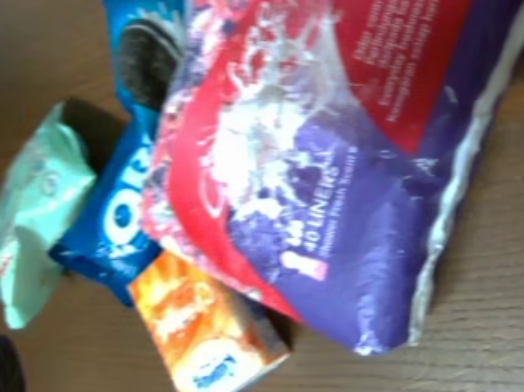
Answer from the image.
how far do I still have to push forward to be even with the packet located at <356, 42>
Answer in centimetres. 9 cm.
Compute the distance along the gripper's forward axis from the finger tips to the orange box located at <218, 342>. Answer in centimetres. 10 cm.
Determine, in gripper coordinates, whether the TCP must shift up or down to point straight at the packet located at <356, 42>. Up.
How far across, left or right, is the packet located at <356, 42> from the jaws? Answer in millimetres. Right by 26 mm.
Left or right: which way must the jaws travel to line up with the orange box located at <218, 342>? Left.
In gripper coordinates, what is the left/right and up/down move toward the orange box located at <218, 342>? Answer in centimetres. Left by 2 cm / down by 9 cm.
